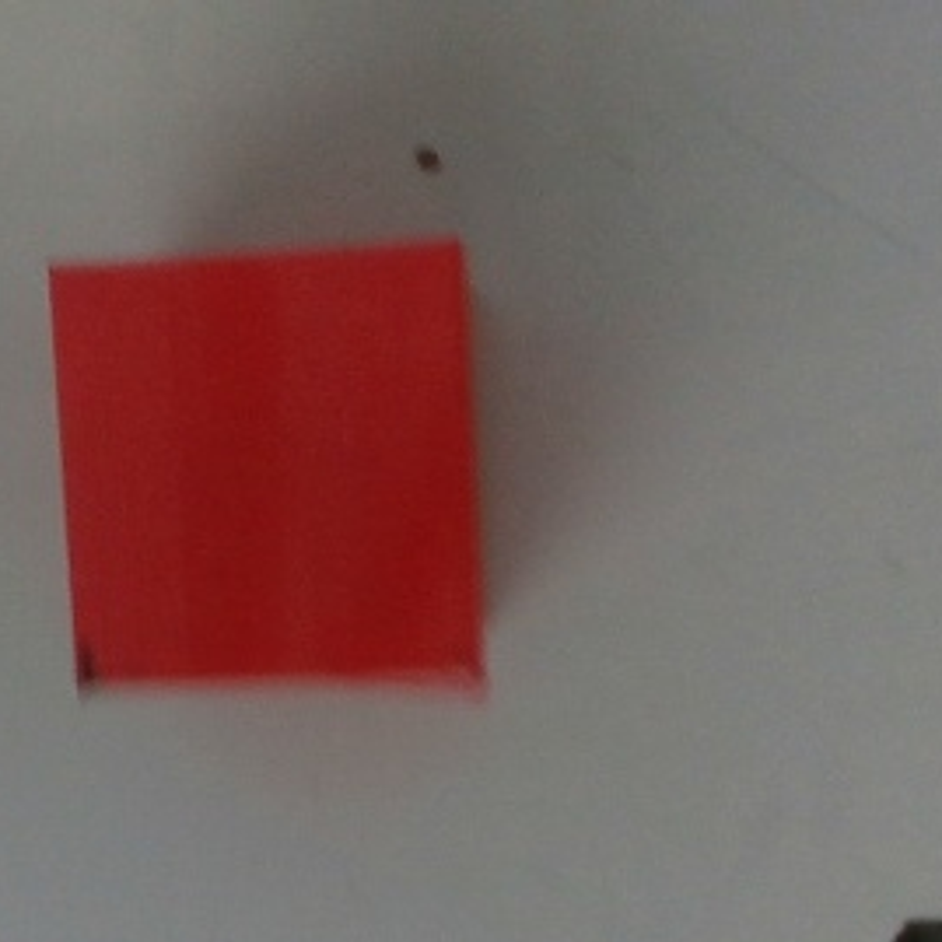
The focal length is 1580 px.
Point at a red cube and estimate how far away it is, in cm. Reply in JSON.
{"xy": [267, 467], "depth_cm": 18.4}
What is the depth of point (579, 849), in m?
0.242
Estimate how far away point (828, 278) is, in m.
0.231
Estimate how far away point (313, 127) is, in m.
0.237
